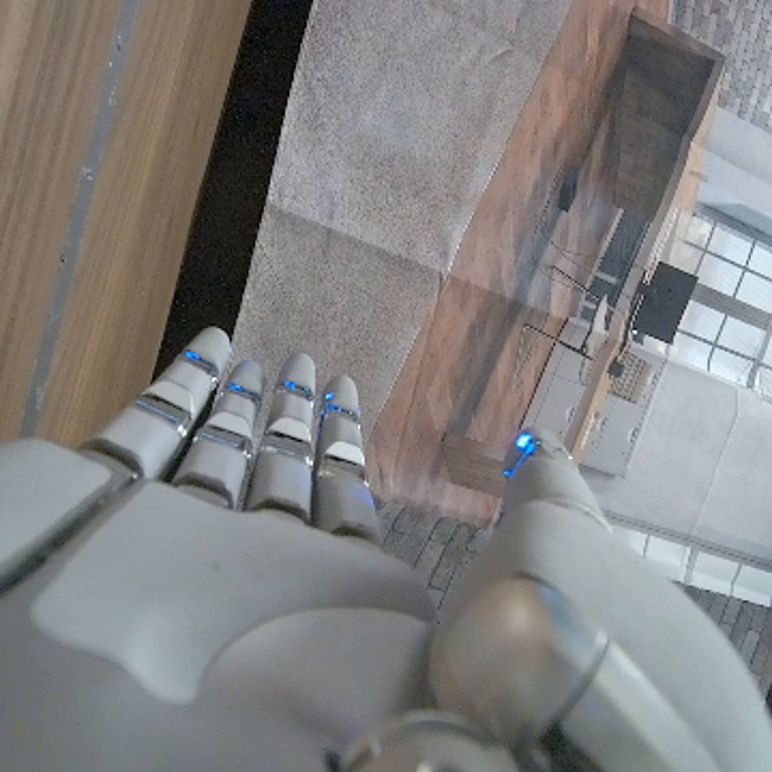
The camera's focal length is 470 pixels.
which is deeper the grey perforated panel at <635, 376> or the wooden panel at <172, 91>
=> The grey perforated panel.
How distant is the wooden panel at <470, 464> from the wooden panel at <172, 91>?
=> 42.0cm.
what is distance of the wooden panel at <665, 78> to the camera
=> 50.9cm.
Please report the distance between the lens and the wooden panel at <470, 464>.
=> 53.5cm.
